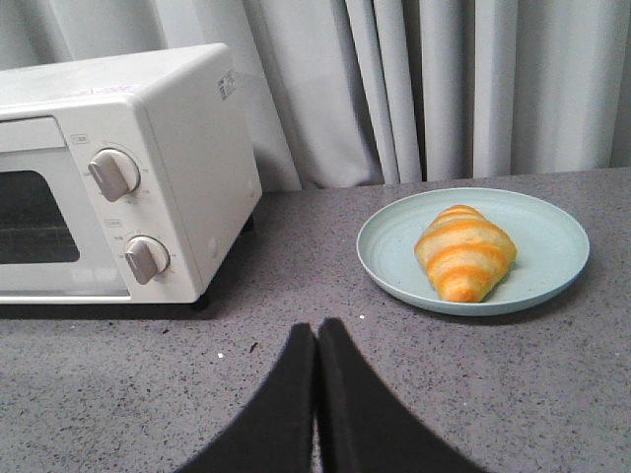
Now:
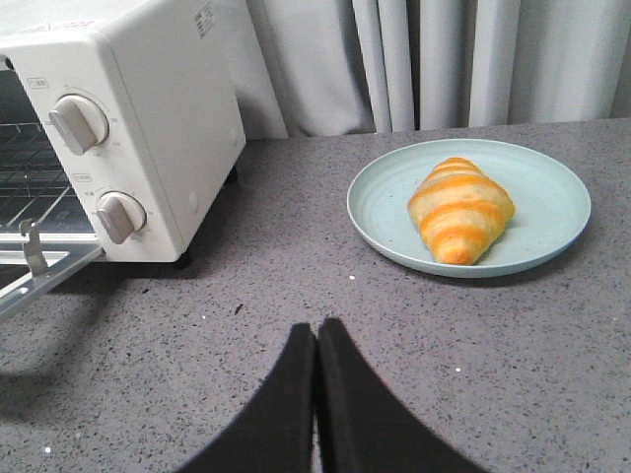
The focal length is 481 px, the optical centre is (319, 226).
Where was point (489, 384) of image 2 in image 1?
[496, 417]
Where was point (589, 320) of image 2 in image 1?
[592, 356]
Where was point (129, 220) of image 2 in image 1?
[154, 262]
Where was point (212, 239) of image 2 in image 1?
[229, 283]
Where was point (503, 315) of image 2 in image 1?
[508, 352]
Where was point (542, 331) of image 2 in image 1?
[547, 366]
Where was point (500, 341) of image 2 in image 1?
[506, 376]
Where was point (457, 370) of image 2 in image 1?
[465, 403]
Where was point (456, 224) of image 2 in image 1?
[461, 264]
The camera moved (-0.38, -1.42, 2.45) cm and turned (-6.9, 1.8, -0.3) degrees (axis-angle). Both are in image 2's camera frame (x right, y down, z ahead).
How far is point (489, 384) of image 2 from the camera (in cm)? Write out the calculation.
Same point in image 1: (496, 417)
Lens distortion: small
Without the rotation = (496, 417) rotated by (6.9, -1.8, 0.3) degrees = (472, 352)
Parallax in y = 352 − 384 = -32 px
Pixels from centre = 352 − 226 = 126 px
Depth = (focal length × move down − pixels from centre × move ahead) / parallax = (481 × (-1.42) − 126 × 2.45) / (-32) = (-683.02 − 308.7) / (-32) = -991.72 / (-32) = 31.0 cm
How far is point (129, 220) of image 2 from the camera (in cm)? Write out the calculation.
Same point in image 1: (154, 262)
Lens distortion: small
Without the rotation = (154, 262) rotated by (6.9, -1.8, 0.3) degrees = (137, 203)
Parallax in y = 203 − 220 = -17 px
Pixels from centre = 203 − 226 = -23 px
Depth = (focal length × move down − pixels from centre × move ahead) / parallax = (481 × (-1.42) − (-23) × 2.45) / (-17) = (-683.02 − (-56.35)) / (-17) = -626.67 / (-17) = 36.9 cm
